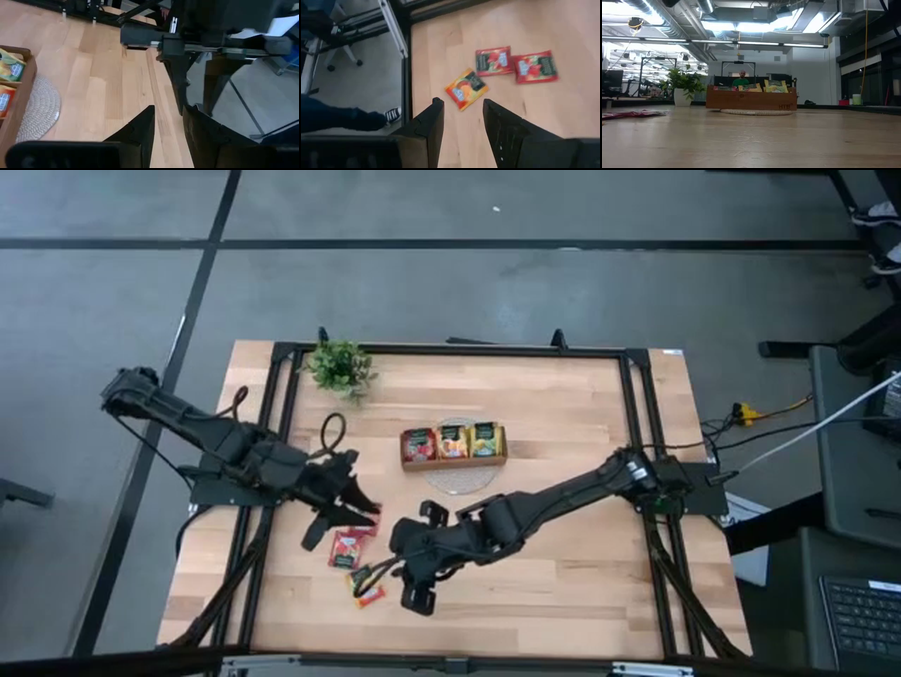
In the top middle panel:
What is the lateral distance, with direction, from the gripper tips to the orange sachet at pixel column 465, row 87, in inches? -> About 0.9 inches right.
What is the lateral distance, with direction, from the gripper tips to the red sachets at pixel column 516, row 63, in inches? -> About 5.1 inches right.
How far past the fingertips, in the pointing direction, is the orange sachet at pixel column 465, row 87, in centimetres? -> 20.8 centimetres or so.
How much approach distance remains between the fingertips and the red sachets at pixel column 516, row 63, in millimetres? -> Approx. 217 millimetres.
